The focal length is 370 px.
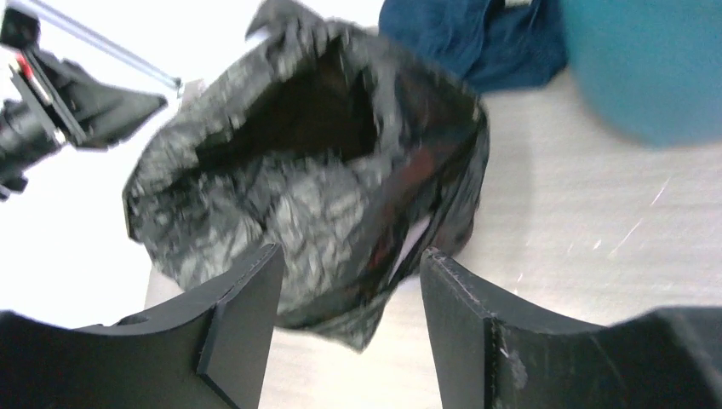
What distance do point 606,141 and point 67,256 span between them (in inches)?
36.69

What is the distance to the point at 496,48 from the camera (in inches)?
18.36

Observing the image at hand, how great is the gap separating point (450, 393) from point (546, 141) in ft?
1.374

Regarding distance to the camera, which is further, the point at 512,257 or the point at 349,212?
the point at 512,257

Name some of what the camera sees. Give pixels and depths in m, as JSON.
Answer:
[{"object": "bag", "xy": [298, 162], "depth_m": 0.310}]

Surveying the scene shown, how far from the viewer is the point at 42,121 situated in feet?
1.156

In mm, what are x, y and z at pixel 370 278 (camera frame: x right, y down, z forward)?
(10, 46, 247)

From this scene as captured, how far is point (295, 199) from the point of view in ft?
0.758

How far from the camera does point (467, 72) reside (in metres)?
0.456

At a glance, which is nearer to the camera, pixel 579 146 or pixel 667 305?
pixel 667 305

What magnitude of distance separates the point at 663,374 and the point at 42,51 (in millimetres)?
497

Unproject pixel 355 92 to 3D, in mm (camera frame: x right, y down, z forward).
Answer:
(-1, -93, 294)

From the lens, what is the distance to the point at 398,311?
1.609 feet

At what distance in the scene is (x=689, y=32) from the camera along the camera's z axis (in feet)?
0.680

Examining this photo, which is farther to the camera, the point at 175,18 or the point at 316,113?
the point at 175,18

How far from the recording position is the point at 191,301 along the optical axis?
8.9 cm

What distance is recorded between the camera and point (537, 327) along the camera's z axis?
67 millimetres

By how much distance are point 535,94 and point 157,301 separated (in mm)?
776
